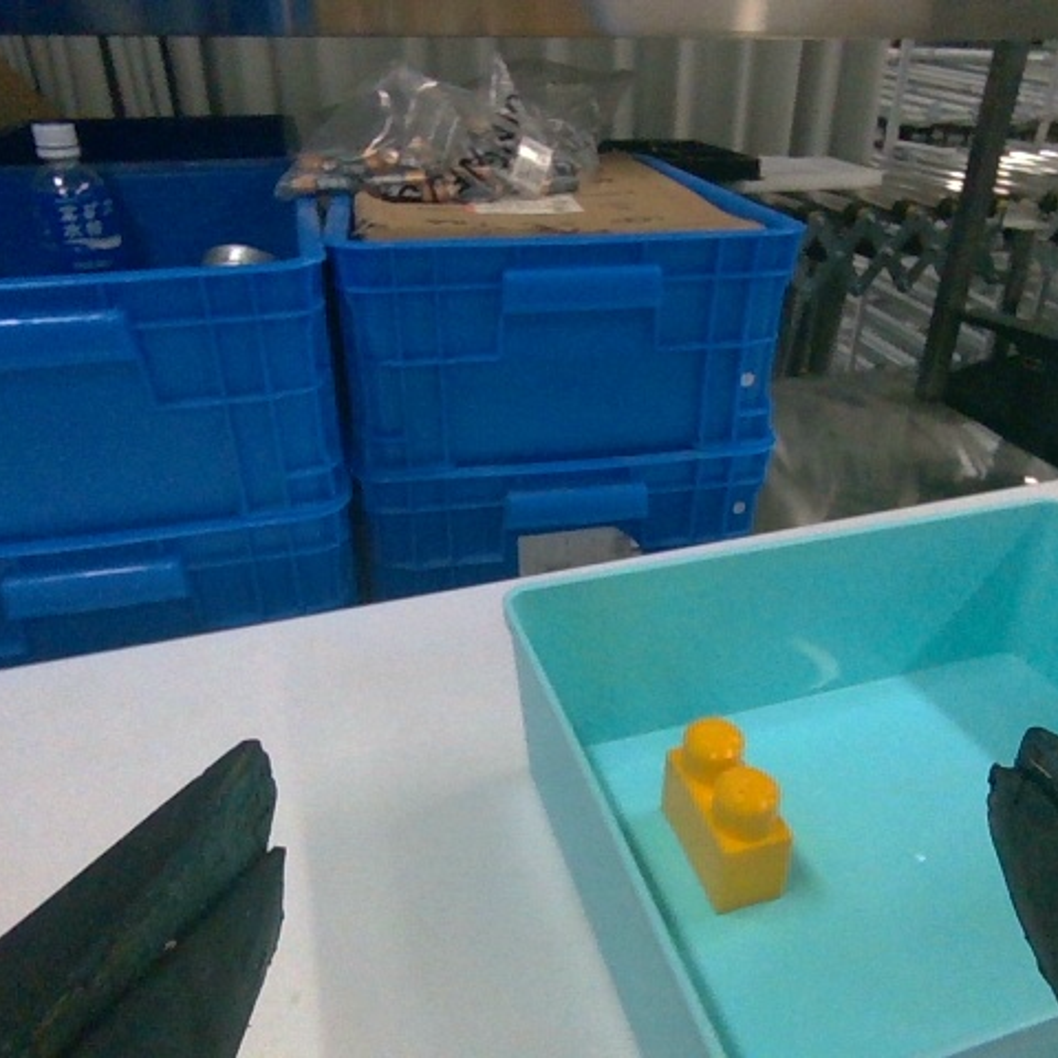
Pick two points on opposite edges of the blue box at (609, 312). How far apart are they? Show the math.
True size: about 30.6 cm
Edges: (341, 334), (782, 299)
Apparent size = sqrt((782 - 341)^2 + (334 - 299)^2) = 442 px
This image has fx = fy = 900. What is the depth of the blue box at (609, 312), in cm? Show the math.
Depth = focal length * true size / apparent size = 900 * 30.6 / 442 = 62.3 cm
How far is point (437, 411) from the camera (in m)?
0.608
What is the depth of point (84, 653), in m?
0.578
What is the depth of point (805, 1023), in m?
0.325
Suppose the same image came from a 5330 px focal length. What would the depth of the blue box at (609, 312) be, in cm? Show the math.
Depth = focal length * true size / apparent size = 5330 * 30.6 / 442 = 369.0 cm
